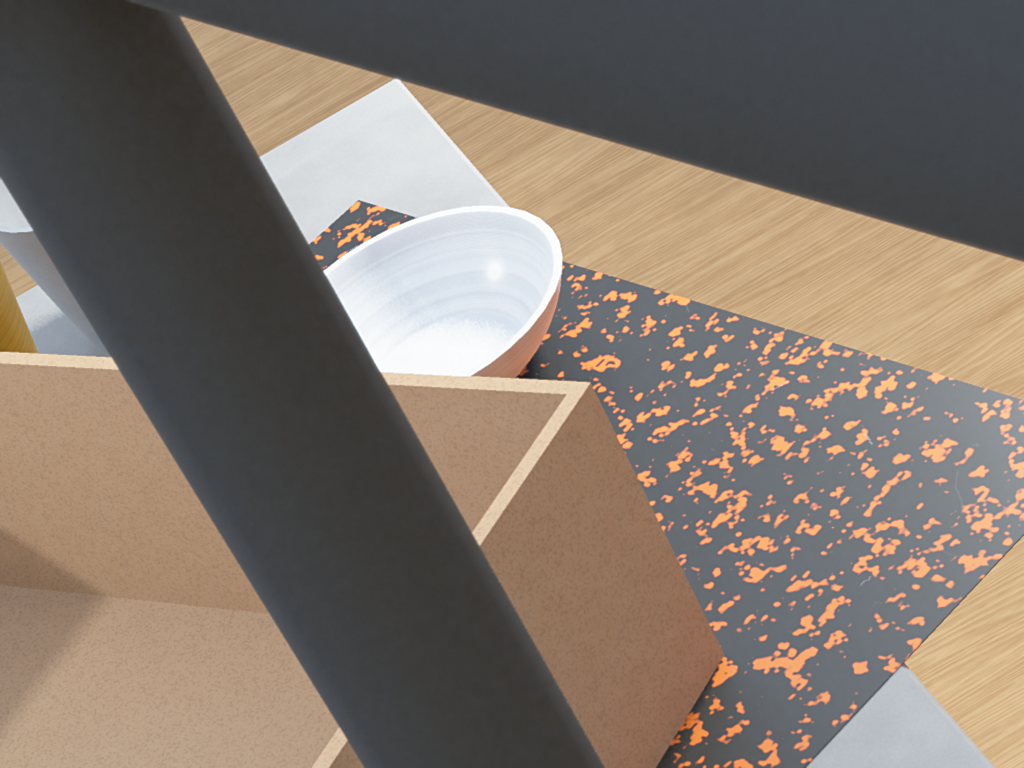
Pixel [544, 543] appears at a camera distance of 1.09m.
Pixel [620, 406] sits 1.30m from the camera.
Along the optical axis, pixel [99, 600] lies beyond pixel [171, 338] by 0.69m.
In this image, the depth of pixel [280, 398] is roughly 0.65m.
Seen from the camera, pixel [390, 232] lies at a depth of 1.39m.
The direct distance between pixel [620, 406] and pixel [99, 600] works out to 0.21m.
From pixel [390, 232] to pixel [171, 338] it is 0.75m.
